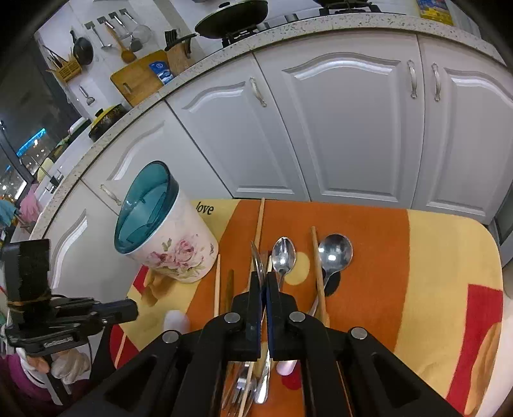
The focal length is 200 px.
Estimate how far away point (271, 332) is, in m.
0.08
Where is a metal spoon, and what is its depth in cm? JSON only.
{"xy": [284, 251], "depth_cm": 22.7}
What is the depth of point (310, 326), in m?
0.07
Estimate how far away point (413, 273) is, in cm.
15.6
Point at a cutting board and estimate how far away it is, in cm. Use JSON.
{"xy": [136, 81], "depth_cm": 67.3}
